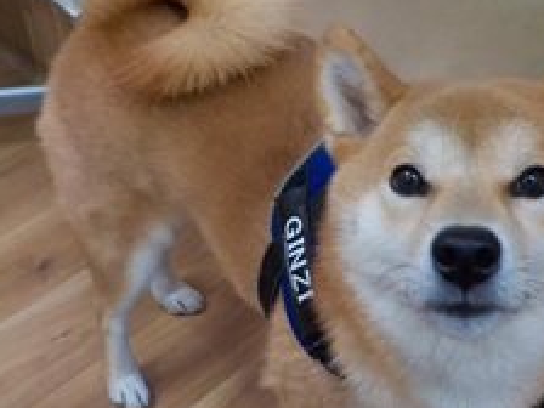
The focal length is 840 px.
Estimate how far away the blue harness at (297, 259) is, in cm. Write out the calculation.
Endpoints: (322, 143), (329, 371)
Physical size ≈ 15.9 cm
Size in pixels = sqrt((329 - 322)^2 + (371 - 143)^2) = 228 px
Distance = focal length * physical size / size in pixels = 840 * 15.9 / 228 = 58.6 cm
